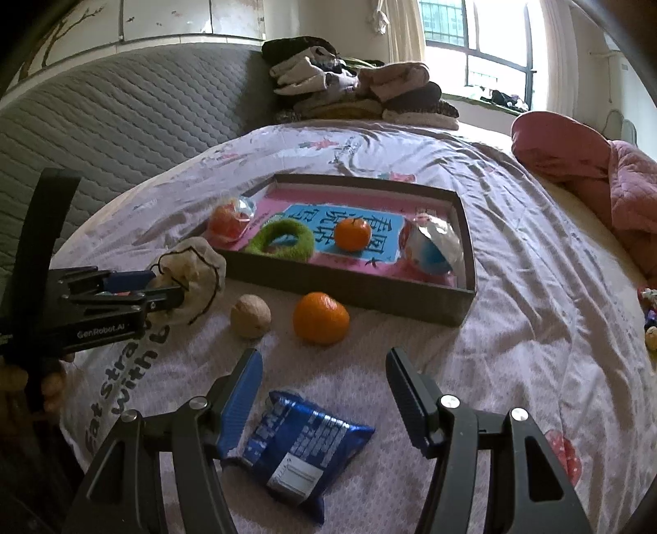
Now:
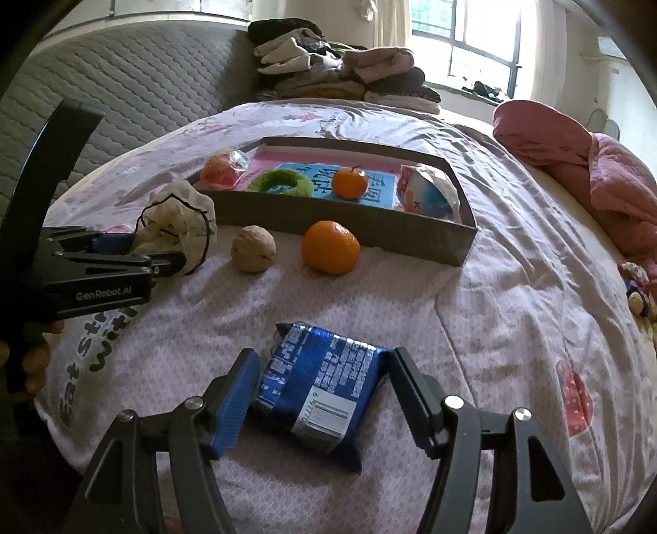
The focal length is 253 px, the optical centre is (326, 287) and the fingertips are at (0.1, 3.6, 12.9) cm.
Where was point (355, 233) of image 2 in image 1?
[348, 301]
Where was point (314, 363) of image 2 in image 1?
[292, 434]
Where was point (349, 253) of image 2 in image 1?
[337, 327]
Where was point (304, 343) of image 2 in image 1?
[286, 415]
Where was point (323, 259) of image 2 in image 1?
[311, 333]
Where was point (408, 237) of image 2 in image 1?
[403, 301]
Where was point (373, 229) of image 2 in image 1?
[369, 293]
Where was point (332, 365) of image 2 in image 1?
[307, 437]
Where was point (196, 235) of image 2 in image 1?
[205, 288]
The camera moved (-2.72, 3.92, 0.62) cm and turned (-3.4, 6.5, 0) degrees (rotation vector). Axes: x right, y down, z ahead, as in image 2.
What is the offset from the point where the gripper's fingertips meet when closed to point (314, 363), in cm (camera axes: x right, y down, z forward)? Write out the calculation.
In image 1: (292, 434)
Lens distortion: too large to triangulate
Depth by eye ≈ 11.3 cm
Right of the camera = (x − centre x) × depth ÷ focal length = (314 − 326) × 11.3 ÷ 253 = -0.5 cm
Down from the camera = (y − centre y) × depth ÷ focal length = (363 − 287) × 11.3 ÷ 253 = 3.4 cm
Offset = (right, down, depth) − fingertips = (-0.5, 3.4, 11.3) − (0.1, 3.6, 12.9) = (-0.6, -0.2, -1.6) cm
Is that point where the fingertips would close? yes
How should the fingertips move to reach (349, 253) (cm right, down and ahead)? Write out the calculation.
In image 1: (337, 327)
Lens distortion: small
Without the rotation = (337, 327) rotated by (3.4, -6.5, 0) degrees = (308, 312)
Shift in y = 312 − 253 = 59 px
Pixels from centre = 312 − 287 = 25 px
Depth = (focal length × move down − pixels from centre × move ahead) ÷ shift = (253 × 3.92 − 25 × 0.62) ÷ 59 = (991.76 − 15.5) ÷ 59 = 976.26 ÷ 59 = 16.5 cm
Right of the camera = (x − centre x) × depth ÷ focal length = (349 − 326) × 16.5 ÷ 253 = 1.5 cm
Down from the camera = (y − centre y) × depth ÷ focal length = (253 − 287) × 16.5 ÷ 253 = -2.2 cm
Offset = (right, down, depth) − fingertips = (1.5, -2.2, 16.5) − (0.1, 3.6, 12.9) = (1.4, -5.8, 3.6) cm
Is that point where the fingertips would close? no
